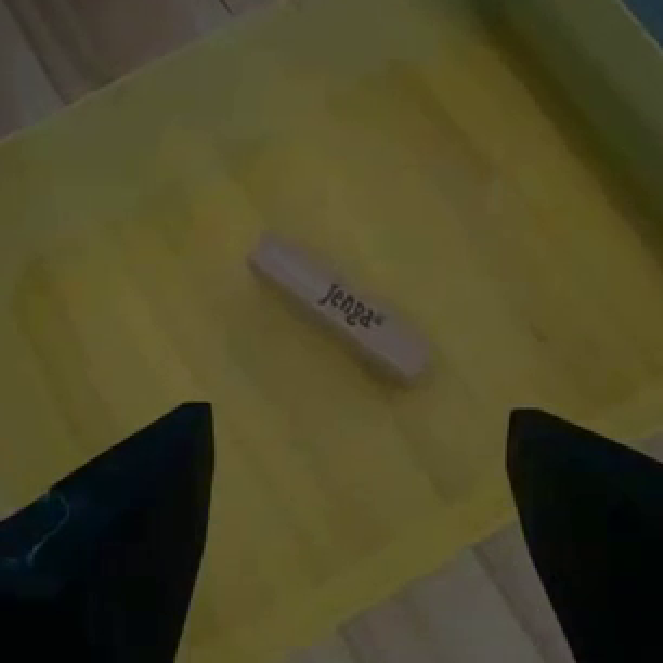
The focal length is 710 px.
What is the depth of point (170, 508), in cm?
8.4
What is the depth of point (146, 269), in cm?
29.1
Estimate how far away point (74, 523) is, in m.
0.068
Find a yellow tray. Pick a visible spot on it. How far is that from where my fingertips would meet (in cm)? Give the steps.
Where the fingertips would meet: at (371, 432), depth ~ 10.9 cm
Yellow tray: at (642, 200), depth ~ 27.6 cm
Ahead = object depth - fingertip depth = 27.6 - 10.9 = 16.7 cm
Right of the fingertips ~ 12.3 cm
Down from the fingertips ~ -6.2 cm
Total distance = sqrt(ahead**2 + right**2 + down**2) = sqrt(16.7**2 + 12.3**2 + (-6.2)**2) = 21.6 cm
